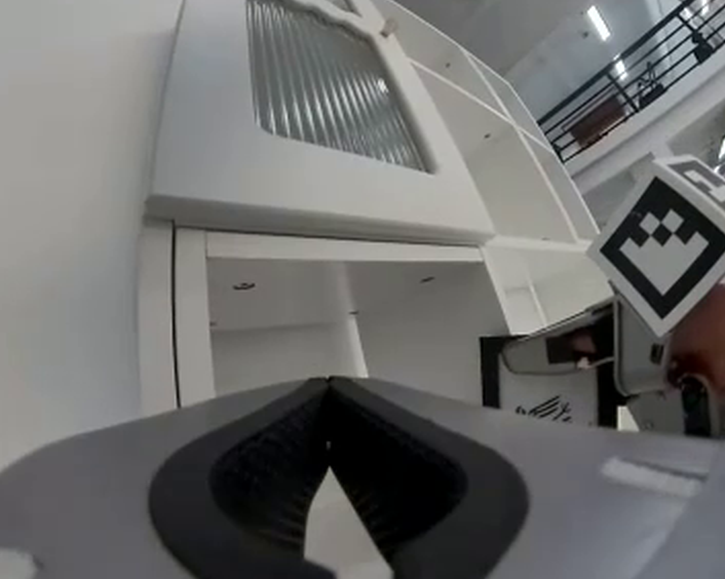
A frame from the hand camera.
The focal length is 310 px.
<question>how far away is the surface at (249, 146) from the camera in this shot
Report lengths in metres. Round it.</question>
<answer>That's 0.15 metres.</answer>
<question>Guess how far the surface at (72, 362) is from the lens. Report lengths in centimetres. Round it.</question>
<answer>25 centimetres from the camera.</answer>
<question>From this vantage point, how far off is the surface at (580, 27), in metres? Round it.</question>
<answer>Somewhere near 3.24 metres.</answer>
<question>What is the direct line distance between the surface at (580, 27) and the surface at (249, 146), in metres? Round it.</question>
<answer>Roughly 6.03 metres in a straight line.</answer>
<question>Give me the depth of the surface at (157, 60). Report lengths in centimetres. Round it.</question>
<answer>The depth is 38 centimetres.</answer>
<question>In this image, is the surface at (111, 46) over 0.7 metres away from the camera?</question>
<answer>no</answer>
